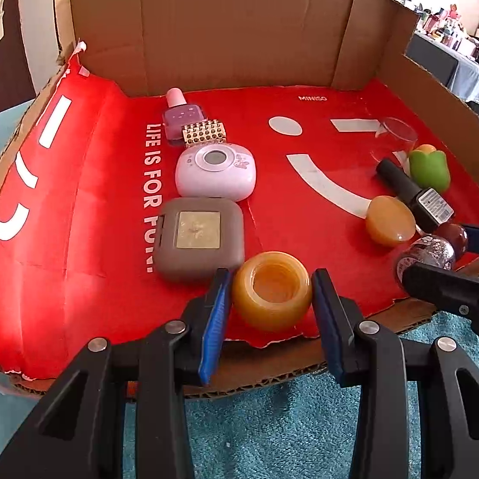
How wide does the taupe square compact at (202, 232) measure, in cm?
4.6 cm
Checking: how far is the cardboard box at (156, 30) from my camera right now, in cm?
19.1 cm
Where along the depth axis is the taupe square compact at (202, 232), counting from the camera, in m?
0.131 m
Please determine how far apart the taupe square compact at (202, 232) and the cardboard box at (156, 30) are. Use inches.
8.0 in
